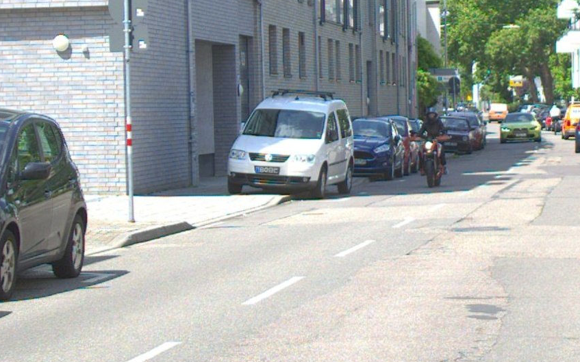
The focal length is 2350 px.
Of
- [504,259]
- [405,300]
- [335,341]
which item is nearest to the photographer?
[335,341]

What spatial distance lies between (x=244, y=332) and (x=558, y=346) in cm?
221

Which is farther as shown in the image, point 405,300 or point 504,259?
point 504,259

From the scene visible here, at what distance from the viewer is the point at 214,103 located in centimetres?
5341

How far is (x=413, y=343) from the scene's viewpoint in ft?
48.6

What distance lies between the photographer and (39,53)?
134 ft

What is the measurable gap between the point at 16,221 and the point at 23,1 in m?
21.4

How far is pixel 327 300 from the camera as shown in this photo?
1827 centimetres

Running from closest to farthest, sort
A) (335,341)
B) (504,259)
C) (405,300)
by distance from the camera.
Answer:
(335,341) < (405,300) < (504,259)

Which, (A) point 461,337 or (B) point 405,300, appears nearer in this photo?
(A) point 461,337

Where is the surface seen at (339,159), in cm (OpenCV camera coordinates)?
(89, -40, 4247)

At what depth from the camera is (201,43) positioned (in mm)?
46411

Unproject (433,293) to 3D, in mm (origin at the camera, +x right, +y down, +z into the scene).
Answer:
(1151, 898, 18808)

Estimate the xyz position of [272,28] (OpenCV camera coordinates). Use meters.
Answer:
(-0.43, -3.67, 56.61)

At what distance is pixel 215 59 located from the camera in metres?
53.4

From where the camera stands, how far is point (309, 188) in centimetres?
4236

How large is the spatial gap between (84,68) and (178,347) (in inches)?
1044

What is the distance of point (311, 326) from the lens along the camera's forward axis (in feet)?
52.7

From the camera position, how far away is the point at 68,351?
14718mm

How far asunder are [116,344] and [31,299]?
4.43m

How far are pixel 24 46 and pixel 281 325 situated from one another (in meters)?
25.3

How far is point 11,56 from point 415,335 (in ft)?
86.5
